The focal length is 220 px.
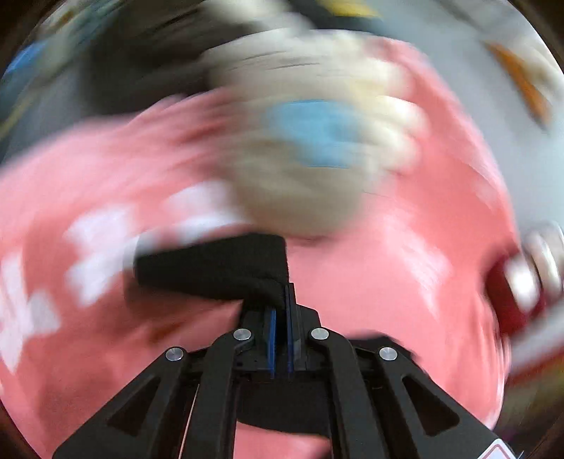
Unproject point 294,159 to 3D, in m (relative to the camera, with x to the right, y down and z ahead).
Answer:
(0.015, -0.103, 0.274)

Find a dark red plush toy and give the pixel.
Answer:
[508, 293]

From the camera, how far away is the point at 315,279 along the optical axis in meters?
0.30

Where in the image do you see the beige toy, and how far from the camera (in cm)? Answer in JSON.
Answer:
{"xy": [303, 155], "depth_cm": 27.4}

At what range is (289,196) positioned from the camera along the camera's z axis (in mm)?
288

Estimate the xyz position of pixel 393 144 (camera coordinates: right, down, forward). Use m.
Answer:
(0.364, -0.306, 0.607)

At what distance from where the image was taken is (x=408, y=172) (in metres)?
0.66

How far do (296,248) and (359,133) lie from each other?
21.7 cm

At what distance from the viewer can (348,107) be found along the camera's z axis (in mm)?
294

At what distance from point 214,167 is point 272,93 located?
14.4 centimetres

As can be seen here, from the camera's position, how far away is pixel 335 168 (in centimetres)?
29.2

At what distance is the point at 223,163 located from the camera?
304 millimetres

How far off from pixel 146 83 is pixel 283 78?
263mm

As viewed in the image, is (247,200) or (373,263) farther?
(373,263)

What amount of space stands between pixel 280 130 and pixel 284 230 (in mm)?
140

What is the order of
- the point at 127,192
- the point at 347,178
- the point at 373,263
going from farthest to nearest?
the point at 373,263 > the point at 347,178 > the point at 127,192

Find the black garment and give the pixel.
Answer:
[219,268]

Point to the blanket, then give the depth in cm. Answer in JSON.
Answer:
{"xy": [388, 275], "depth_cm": 43.9}

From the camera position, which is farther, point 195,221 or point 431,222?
point 431,222

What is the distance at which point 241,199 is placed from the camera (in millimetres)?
300

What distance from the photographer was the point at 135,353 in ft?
0.49
